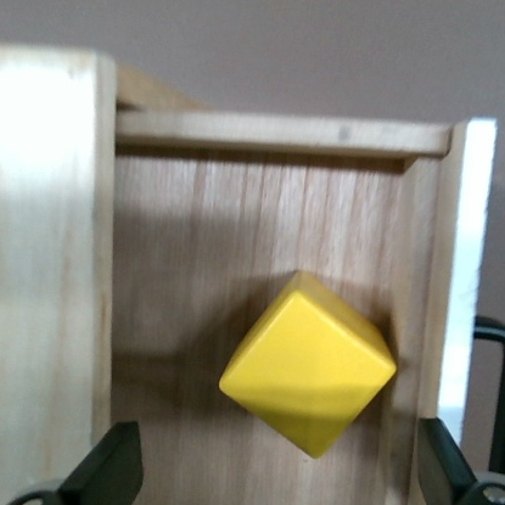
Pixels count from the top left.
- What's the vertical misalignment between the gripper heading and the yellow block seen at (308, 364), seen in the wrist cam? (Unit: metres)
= up: 0.020
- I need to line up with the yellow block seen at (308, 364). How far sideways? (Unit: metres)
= right: 0.010
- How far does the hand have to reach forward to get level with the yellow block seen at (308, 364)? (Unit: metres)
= 0.007
